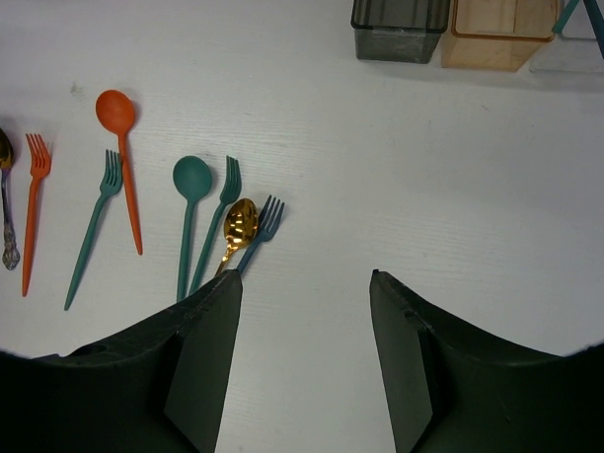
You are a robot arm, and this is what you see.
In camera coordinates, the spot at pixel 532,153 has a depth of thirty-six centimetres.
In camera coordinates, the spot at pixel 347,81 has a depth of thirty-nine centimetres.
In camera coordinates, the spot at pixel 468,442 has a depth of six centimetres.
